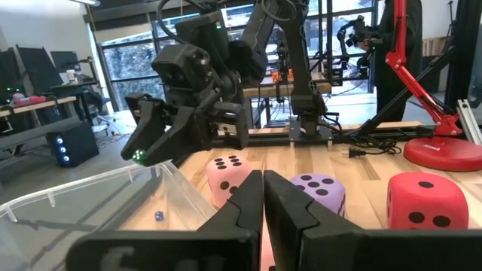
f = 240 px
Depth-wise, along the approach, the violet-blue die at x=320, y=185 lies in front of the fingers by 8 in.
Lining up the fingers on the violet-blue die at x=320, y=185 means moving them 4 in right and 5 in down.
